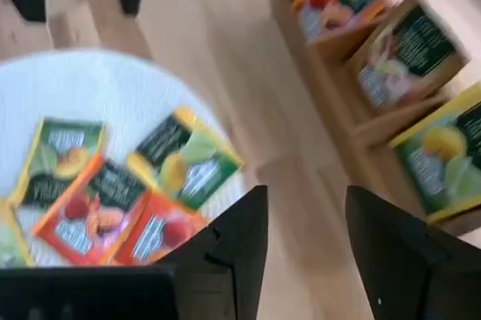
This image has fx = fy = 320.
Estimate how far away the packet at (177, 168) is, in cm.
25.4
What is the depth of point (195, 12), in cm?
31.8
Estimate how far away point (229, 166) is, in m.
0.255
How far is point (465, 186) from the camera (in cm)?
20.1
